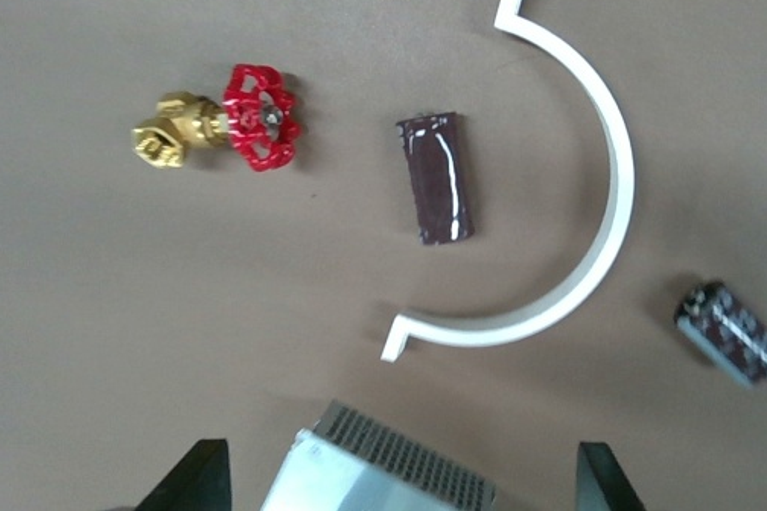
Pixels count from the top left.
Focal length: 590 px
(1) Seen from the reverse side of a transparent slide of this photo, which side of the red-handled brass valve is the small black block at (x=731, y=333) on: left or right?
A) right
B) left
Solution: B)
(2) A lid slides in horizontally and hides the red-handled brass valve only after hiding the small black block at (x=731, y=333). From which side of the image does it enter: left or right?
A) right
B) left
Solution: A)
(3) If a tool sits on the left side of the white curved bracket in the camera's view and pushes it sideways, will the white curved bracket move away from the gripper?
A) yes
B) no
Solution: A)
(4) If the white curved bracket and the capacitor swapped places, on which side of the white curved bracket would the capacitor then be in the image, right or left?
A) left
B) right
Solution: B)
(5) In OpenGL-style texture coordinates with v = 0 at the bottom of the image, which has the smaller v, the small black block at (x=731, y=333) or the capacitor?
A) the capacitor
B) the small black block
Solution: B)
